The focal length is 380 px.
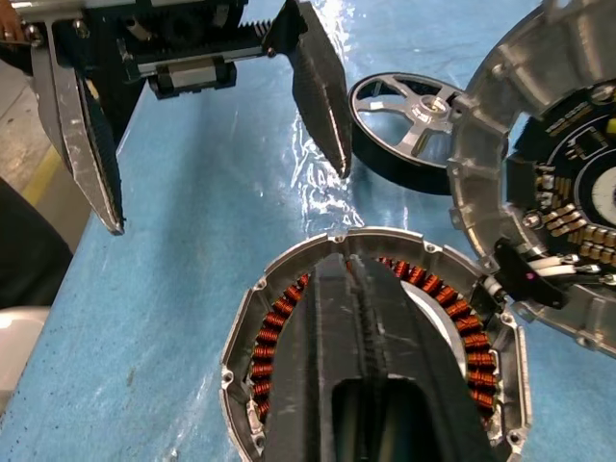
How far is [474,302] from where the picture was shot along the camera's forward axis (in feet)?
0.432

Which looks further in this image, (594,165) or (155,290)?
(155,290)

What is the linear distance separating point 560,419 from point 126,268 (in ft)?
0.629

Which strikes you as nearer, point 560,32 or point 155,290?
point 560,32

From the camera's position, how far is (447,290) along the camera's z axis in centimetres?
13.2

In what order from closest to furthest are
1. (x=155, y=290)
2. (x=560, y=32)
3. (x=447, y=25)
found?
(x=560, y=32) < (x=155, y=290) < (x=447, y=25)

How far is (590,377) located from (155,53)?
0.655 ft

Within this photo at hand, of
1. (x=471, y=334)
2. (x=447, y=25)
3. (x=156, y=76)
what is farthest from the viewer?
(x=447, y=25)

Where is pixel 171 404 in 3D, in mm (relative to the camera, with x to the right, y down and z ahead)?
(-52, 66, 146)

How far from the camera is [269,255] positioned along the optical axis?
18.3 cm

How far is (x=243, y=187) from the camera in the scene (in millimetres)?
215

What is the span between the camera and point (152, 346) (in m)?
0.162

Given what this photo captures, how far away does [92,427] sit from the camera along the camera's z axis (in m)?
0.145

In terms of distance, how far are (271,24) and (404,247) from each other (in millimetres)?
104

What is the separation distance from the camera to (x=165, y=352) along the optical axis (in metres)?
0.160

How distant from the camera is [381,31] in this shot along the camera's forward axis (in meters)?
0.303

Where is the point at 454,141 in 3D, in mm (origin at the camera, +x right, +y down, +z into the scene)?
(44, -27, 113)

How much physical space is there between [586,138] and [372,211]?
107 mm

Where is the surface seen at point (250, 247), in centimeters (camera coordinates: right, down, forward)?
(-2.7, 0.7, 18.8)

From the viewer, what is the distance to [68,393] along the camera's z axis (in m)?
0.155

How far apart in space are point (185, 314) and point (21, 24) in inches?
4.73

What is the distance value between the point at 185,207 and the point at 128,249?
37 mm

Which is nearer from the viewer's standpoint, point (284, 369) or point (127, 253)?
point (284, 369)
